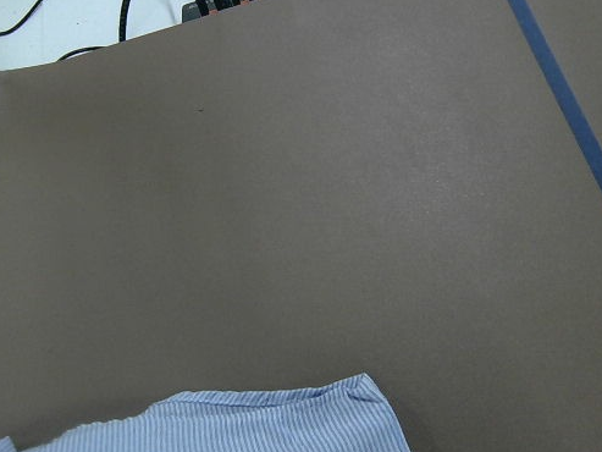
The range from the camera to the spot at pixel <337, 121> is 35 cm.
The distance between the camera and the spot at pixel <100, 62> comes out to 40 cm.
The distance from the camera to the spot at pixel <109, 43> is 55 cm.
The range from the camera to the spot at pixel <504, 419> is 27 cm.
The camera sees the spot at pixel <513, 365> at a depth of 28 cm.
From the viewpoint of this photo, the spot at pixel <374, 142> is 34 cm away.
Seen from the camera, the spot at pixel <149, 111> lies at a depth of 38 cm.
